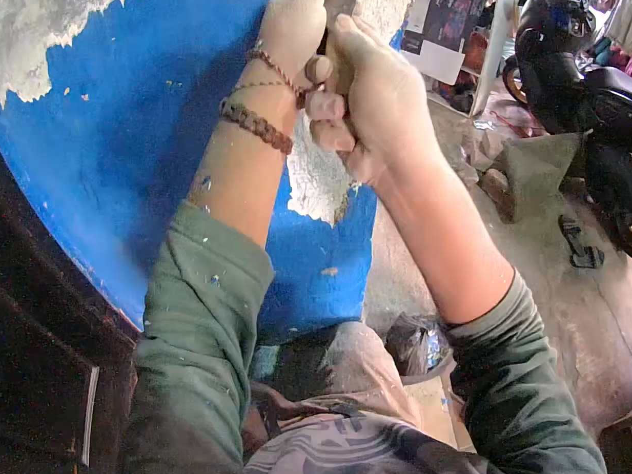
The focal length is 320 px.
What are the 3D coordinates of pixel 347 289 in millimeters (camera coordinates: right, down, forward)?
(66, 113, 666)

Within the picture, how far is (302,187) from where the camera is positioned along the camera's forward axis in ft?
1.433

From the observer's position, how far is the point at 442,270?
21.8 centimetres

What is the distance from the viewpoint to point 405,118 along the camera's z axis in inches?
6.18

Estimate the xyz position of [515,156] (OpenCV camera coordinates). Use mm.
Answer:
(895, -355, 1188)

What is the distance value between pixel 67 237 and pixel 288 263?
0.453 metres

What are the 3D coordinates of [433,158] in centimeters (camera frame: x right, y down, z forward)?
(6.7, -4.5, 16.8)

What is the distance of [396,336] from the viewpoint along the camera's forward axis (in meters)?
0.744

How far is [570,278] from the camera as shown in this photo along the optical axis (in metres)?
0.968

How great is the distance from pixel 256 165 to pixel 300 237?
312 mm

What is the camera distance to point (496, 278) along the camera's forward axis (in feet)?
0.710

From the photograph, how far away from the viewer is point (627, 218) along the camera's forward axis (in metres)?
0.991

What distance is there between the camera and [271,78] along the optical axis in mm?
189

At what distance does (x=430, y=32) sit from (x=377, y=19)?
170.4 cm

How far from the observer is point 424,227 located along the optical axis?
196mm

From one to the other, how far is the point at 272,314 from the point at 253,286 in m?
0.529

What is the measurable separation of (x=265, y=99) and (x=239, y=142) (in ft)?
0.113
